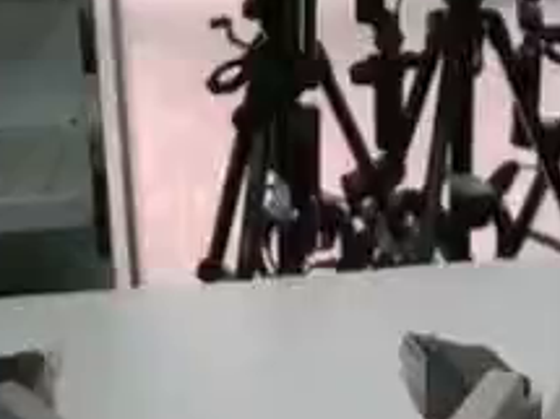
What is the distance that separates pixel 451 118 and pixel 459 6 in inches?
6.08

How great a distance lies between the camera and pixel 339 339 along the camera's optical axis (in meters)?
0.522

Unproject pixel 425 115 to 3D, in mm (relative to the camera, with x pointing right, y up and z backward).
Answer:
(208, 136, -1262)

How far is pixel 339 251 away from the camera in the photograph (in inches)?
47.40

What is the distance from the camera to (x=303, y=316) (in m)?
0.555

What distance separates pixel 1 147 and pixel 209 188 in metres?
0.384

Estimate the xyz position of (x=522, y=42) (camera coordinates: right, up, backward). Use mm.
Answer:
(359, 249, -1305)

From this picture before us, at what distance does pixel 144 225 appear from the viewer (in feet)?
4.886

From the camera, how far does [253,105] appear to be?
1.175 m

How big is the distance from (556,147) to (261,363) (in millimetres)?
921

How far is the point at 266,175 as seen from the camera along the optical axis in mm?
1144

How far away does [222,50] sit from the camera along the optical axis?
58.15 inches

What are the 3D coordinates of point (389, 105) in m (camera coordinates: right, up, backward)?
(0.147, 0.143, -1.186)

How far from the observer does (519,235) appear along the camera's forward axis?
1366 millimetres

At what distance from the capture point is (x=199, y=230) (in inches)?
59.86

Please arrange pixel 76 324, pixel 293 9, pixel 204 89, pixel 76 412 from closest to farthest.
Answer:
1. pixel 76 412
2. pixel 76 324
3. pixel 293 9
4. pixel 204 89

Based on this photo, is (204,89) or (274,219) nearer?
(274,219)

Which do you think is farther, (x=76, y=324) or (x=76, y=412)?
(x=76, y=324)

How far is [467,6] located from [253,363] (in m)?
0.839

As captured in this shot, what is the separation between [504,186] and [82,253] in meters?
0.671

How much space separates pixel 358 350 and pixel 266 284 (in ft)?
0.364

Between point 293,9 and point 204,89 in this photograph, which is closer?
point 293,9

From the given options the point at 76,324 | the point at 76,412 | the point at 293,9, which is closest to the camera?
the point at 76,412
